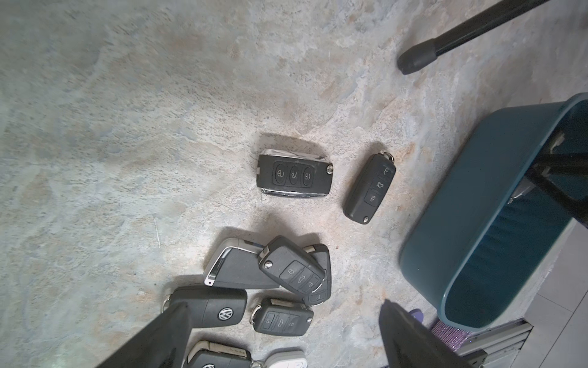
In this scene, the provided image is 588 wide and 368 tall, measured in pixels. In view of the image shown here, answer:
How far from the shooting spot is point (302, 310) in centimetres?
21.2

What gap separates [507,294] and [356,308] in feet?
0.64

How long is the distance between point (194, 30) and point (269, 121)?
0.07 m

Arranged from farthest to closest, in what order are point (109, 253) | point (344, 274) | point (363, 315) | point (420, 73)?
point (363, 315) > point (344, 274) > point (420, 73) > point (109, 253)

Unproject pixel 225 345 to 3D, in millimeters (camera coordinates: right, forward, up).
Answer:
(-60, 205, -142)

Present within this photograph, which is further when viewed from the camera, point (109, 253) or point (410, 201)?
point (410, 201)

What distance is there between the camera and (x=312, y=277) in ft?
0.59

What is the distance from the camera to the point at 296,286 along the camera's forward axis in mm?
179

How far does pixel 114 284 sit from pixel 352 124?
0.23 m

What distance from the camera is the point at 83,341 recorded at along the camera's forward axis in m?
0.16

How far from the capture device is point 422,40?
18.2cm

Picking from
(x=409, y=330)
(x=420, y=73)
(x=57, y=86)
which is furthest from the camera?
(x=420, y=73)

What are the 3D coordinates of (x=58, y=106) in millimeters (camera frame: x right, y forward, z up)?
(-128, 116, 46)

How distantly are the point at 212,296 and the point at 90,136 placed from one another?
0.440 feet

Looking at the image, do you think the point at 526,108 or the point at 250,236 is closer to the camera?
the point at 250,236

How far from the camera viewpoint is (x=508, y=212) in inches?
10.72

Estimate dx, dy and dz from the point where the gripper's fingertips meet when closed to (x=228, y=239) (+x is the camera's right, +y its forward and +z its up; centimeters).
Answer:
(-4.8, 7.3, 1.5)

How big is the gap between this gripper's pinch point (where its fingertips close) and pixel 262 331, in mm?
133

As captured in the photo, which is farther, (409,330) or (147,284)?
(147,284)

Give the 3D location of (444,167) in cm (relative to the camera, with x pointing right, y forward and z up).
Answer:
(18.7, 24.2, 2.8)

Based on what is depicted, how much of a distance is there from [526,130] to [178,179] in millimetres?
310

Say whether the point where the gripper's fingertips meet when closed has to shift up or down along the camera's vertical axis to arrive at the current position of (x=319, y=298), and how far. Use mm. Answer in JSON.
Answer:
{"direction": "down", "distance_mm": 52}

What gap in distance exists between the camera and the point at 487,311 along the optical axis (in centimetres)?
26.2

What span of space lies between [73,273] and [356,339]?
0.32 meters

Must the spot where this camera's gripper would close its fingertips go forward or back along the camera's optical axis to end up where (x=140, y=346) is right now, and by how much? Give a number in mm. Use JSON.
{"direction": "back", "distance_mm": 30}

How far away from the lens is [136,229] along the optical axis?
14.9 cm

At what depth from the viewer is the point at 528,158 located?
0.595 feet
